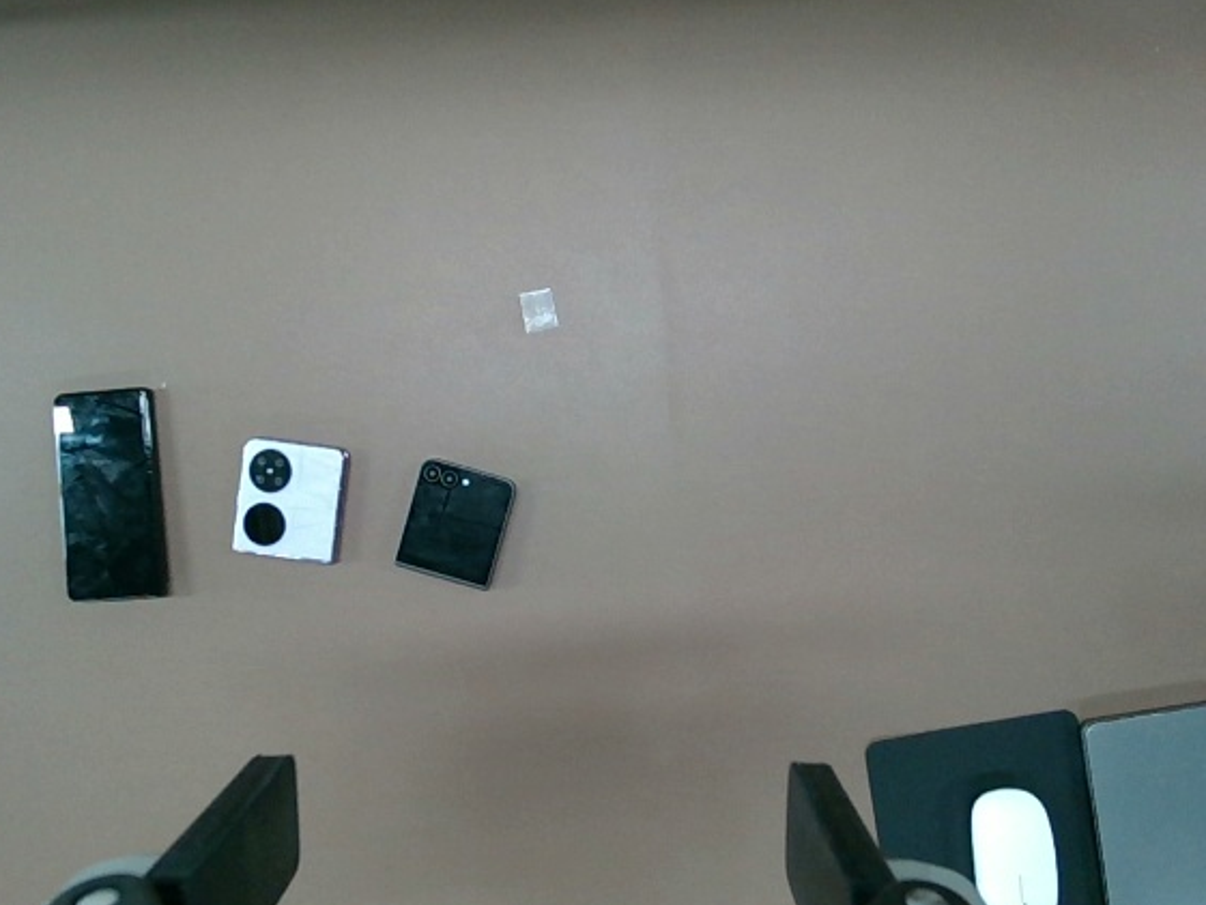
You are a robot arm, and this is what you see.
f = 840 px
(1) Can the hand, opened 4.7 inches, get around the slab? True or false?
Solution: true
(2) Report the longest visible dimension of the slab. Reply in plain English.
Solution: Maybe 6.1 inches.
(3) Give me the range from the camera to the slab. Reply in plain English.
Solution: The camera is 24.3 inches from the slab.
